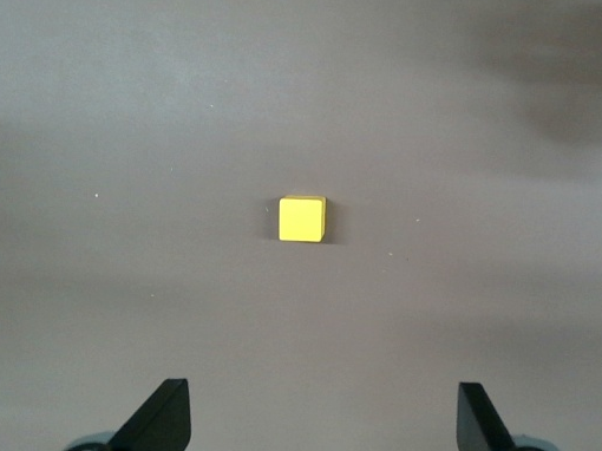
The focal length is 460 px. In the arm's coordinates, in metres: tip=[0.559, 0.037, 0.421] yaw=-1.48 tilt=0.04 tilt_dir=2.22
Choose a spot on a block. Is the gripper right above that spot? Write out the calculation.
Block: at (301, 213)
Going straight down, the gripper lands at: (357, 229)
Gap right in the picture ≈ -0.063 m
Gap up in the picture ≈ 0.027 m
Picture right, in the arm's axes = (cos(yaw), sin(yaw)) = (cos(-1.48), sin(-1.48)) = (0.091, -0.996)
Picture up, in the arm's axes = (-sin(yaw), cos(yaw)) = (0.996, 0.091)
Move = gap right * picture right + gap up * picture up = -0.063 * (0.091, -0.996) + 0.027 * (0.996, 0.091) = (0.021, 0.065) m
New position = tip + move = (0.559, 0.037) + (0.021, 0.065) = (0.580, 0.102) m
Length of the move = sqrt(0.021^2 + 0.065^2) = 0.068 m
Lined up (within 0.02 m)? 0.068 >= 0.02, so no
